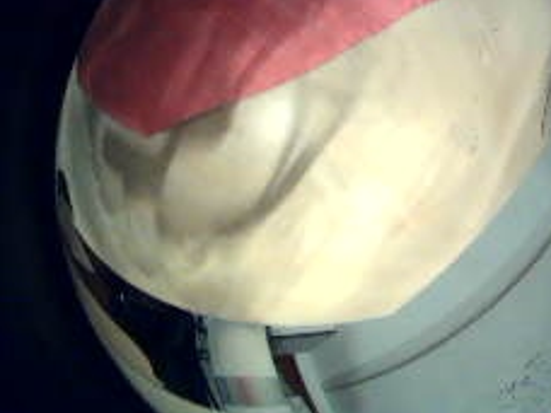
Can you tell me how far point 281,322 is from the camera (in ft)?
0.881

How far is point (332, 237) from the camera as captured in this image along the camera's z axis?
15.5cm

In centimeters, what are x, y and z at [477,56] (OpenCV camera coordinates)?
(13.0, -11.3, 4.3)

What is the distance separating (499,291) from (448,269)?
24.8 cm

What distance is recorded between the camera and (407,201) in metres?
0.134

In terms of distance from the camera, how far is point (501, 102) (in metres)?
0.056

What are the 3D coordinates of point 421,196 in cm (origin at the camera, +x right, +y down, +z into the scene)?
(13.1, -0.4, 13.1)

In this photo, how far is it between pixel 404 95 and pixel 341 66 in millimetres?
46

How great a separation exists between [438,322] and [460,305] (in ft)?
0.430

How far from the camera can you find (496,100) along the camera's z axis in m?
0.057

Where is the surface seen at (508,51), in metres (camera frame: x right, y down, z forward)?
(0.178, -0.138, 0.023)

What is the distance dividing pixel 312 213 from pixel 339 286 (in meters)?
0.129

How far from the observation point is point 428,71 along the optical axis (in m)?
0.064

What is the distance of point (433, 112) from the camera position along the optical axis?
0.080 m

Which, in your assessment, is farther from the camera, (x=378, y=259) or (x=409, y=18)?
(x=378, y=259)

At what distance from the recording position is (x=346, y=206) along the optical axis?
0.439 ft

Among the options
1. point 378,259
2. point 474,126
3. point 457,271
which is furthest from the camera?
point 457,271

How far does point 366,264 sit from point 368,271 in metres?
0.020

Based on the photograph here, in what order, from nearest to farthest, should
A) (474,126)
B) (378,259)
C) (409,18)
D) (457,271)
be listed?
(409,18) → (474,126) → (378,259) → (457,271)

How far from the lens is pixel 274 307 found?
23.3cm

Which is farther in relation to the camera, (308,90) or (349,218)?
(349,218)

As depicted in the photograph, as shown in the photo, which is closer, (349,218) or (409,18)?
(409,18)

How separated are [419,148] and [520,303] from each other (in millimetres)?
829
